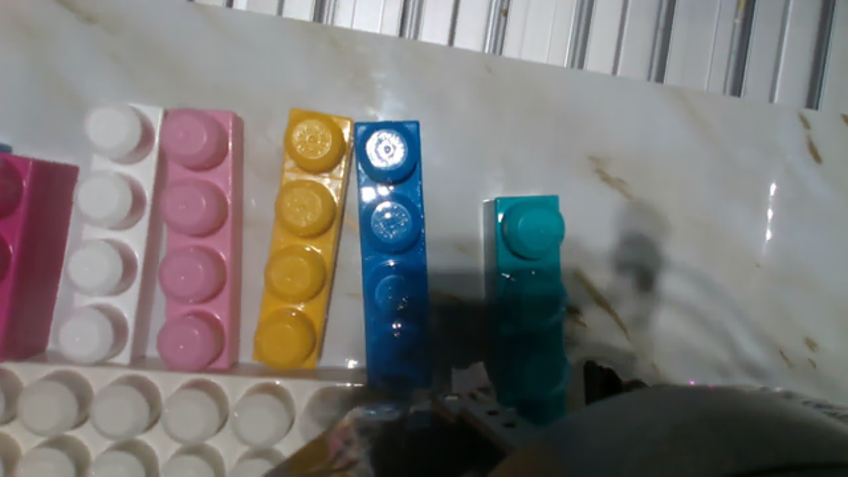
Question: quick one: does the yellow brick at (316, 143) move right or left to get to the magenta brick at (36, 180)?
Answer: left

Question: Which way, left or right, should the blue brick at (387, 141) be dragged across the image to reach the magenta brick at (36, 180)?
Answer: left

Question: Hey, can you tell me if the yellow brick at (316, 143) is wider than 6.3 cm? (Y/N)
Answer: N

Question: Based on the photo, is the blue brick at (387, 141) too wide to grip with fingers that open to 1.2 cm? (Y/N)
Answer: Y

